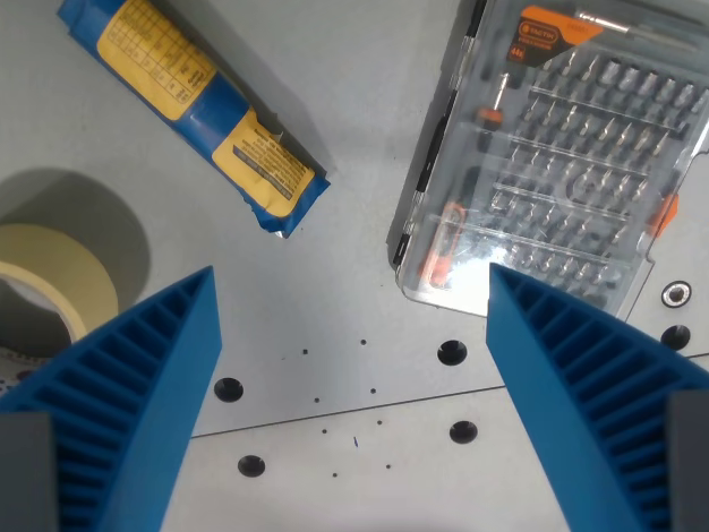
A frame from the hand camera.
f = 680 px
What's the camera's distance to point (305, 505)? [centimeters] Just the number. 46.4
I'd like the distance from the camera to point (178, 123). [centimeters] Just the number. 33.2
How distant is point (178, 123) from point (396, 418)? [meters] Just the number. 0.225
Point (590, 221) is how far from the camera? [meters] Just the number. 0.365
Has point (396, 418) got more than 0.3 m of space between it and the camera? Yes.
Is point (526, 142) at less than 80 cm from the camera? Yes.
